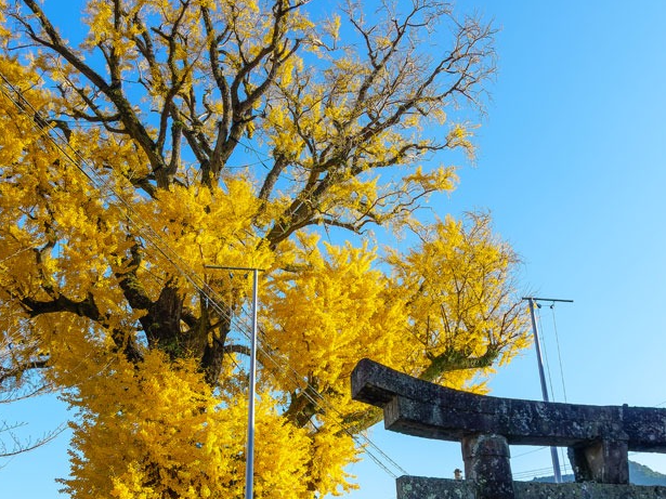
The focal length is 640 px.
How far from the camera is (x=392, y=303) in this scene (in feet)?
53.0

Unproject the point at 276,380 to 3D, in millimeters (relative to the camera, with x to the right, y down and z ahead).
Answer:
(-1420, 3280, 15790)

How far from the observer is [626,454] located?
6.21 metres

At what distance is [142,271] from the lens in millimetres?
15103

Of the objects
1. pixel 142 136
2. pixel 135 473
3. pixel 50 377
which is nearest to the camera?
pixel 135 473

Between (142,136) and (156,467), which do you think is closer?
(156,467)

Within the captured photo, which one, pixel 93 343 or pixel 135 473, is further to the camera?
pixel 93 343

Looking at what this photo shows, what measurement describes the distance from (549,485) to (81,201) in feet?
38.1

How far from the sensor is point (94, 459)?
475 inches

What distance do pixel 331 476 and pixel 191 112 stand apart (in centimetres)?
1064

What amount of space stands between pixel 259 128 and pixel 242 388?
719cm

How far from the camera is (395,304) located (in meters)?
15.7

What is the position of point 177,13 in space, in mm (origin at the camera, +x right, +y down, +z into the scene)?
(-3904, -5858, 16182)

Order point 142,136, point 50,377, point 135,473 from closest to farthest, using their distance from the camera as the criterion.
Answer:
point 135,473 → point 50,377 → point 142,136

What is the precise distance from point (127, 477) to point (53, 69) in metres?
10.7

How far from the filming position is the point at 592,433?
6.17m

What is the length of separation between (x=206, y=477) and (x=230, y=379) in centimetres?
530

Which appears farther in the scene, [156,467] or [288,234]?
[288,234]

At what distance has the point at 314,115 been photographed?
17.9 metres

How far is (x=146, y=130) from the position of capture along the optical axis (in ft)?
54.6

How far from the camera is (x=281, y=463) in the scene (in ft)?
42.1

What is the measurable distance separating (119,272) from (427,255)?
7.80m

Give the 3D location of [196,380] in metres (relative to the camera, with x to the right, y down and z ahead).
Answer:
(-2.81, 2.69, 12.90)
